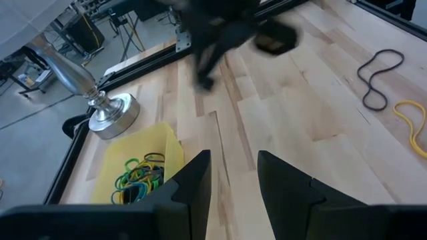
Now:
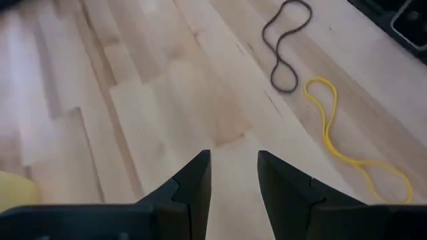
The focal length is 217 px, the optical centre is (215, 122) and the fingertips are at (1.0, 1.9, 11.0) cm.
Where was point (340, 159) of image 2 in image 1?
[425, 157]
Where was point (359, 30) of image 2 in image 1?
out of view
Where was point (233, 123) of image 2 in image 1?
[328, 127]
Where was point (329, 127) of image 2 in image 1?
[416, 134]
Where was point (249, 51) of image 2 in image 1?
[345, 83]
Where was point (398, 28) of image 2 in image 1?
out of view
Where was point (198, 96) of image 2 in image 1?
[301, 109]
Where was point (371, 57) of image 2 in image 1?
out of view
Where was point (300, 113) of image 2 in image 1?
[388, 124]
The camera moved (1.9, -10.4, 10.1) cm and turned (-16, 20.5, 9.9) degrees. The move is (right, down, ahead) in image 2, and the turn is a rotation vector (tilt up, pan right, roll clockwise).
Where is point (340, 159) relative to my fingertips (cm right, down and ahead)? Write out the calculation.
Match in image 1: (425, 157)
Lens distortion: small
Without the rotation = (425, 157) rotated by (16, -20.5, -9.9) degrees = (309, 71)
Parallax in y = 71 - 159 = -88 px
Pixels from centre = 71 - 122 = -51 px
Depth = (focal length * move down - pixels from centre * move ahead) / parallax = (217 * (-10.4) - (-51) * 10.1) / (-88) = (-2256.8 - (-515.1)) / (-88) = -1741.7 / (-88) = 19.8 cm
Right of the camera ~ 11.6 cm
Down from the camera ~ 3.5 cm
Offset = (right, down, depth) - fingertips = (11.6, 3.5, 19.8) - (1.0, 1.9, 11.0) = (10.6, 1.6, 8.8) cm
Would the fingertips close on that exact spot? no
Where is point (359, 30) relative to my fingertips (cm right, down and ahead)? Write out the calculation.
Match in image 1: out of view, so can't triangulate
Estimated depth ~ 24.7 cm
Right of the camera ~ 16.6 cm
Down from the camera ~ -10.6 cm
Offset = (right, down, depth) - fingertips = (16.6, -10.6, 24.7) - (1.0, 1.9, 11.0) = (15.6, -12.5, 13.7) cm
Would the fingertips close on that exact spot? no
